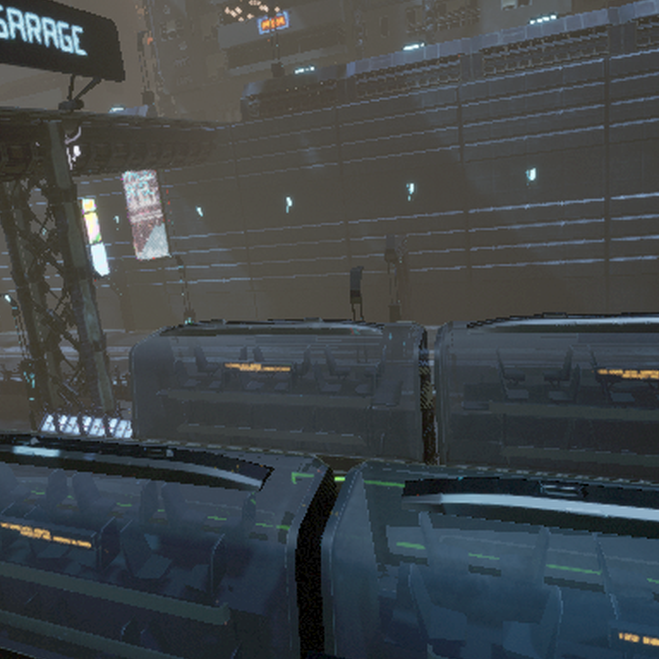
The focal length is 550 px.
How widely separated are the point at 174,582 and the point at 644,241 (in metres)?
25.8

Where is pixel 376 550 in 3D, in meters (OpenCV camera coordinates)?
(1.12, 5.82, 15.61)

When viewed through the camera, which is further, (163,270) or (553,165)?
(163,270)

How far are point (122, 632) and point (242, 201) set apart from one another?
83.4ft

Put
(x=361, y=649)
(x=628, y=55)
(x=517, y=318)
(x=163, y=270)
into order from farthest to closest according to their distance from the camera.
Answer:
(x=163, y=270), (x=628, y=55), (x=517, y=318), (x=361, y=649)

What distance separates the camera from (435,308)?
30.4 metres

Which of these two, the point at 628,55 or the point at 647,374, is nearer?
the point at 647,374

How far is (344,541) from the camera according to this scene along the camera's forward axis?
7.72 m

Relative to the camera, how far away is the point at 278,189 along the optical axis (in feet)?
99.3

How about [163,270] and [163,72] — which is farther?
[163,72]

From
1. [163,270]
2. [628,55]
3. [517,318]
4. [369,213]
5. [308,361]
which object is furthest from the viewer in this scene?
[163,270]

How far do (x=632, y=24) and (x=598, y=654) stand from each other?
2595 cm

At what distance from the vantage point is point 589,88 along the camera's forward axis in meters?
25.4

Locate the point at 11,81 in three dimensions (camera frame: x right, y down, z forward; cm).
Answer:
(-2886, -2259, 4446)

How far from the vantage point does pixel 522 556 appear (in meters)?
8.44

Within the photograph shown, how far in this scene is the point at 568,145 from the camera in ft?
86.3

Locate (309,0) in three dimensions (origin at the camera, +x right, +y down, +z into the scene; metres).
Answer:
(-1.40, -22.28, 35.62)

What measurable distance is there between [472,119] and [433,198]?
409 cm

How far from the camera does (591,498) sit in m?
6.95

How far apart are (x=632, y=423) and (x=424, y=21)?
32087 millimetres

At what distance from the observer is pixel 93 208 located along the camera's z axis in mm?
20504

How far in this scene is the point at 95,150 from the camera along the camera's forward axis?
64.6ft

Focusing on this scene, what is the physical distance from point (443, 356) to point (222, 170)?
69.3 feet
